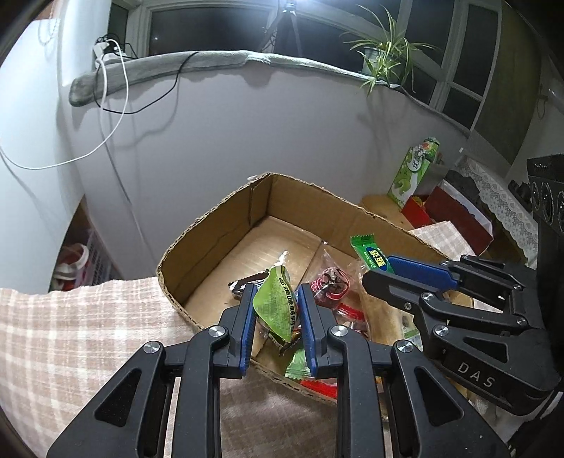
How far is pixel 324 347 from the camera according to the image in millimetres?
72

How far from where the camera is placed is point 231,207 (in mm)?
194

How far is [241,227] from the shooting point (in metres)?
0.227

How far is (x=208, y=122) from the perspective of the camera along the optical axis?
1.443 feet

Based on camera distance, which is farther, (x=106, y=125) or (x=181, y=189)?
(x=181, y=189)

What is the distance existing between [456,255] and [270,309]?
361mm

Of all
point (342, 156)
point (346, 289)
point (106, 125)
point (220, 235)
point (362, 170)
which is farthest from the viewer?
point (362, 170)

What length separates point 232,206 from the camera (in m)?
0.194

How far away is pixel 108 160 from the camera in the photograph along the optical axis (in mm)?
400

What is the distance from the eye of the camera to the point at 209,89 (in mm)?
383

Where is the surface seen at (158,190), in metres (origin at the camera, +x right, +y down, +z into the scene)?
(-0.325, -0.120, 0.519)

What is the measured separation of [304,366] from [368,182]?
0.763m

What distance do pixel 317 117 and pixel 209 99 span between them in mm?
282

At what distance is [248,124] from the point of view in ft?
1.565

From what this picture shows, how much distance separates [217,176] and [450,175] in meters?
0.985

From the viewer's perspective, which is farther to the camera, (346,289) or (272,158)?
(272,158)

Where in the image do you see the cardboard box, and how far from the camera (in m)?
(219, 225), 0.187 m

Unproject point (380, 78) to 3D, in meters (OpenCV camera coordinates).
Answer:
(0.254, -0.389, 0.391)
